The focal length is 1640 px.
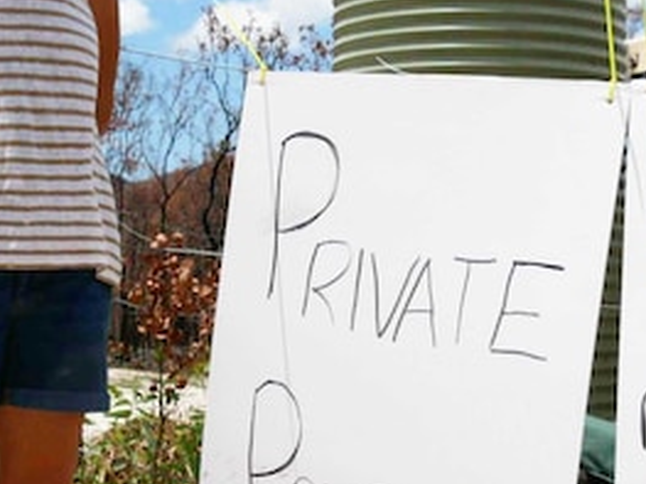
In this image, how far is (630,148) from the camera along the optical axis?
8.02 feet

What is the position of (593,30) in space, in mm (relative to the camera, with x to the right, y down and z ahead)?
(935, -730, 5672)

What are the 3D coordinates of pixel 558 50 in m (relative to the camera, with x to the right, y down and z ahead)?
(0.79, -0.64, 5.51)

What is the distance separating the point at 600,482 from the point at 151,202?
537 inches

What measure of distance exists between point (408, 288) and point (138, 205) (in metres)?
16.6

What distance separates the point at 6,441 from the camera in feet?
9.25

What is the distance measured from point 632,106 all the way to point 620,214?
330cm

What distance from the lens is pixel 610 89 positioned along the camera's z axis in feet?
8.02

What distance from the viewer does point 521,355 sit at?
2456 millimetres

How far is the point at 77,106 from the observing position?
9.11 feet

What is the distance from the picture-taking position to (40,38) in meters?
2.73

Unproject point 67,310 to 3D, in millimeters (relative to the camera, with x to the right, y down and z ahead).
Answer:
(-426, 116, 2778)

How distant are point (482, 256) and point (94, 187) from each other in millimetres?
703

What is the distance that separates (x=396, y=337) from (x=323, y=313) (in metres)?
0.15

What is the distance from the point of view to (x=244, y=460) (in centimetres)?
273

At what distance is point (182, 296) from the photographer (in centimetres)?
579

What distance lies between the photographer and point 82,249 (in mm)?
2755
